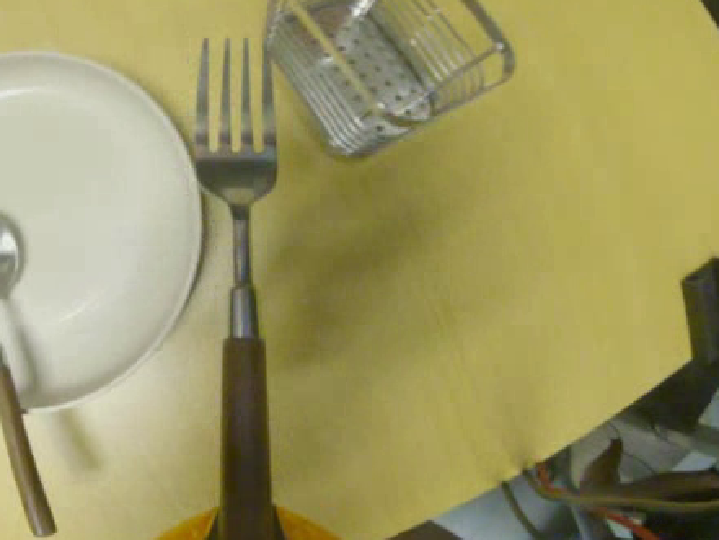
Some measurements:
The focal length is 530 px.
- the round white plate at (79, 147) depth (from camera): 25.2cm
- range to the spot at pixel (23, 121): 24.2cm
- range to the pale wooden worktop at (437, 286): 30.9cm
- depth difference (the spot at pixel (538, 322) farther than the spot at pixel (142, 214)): 6.8cm
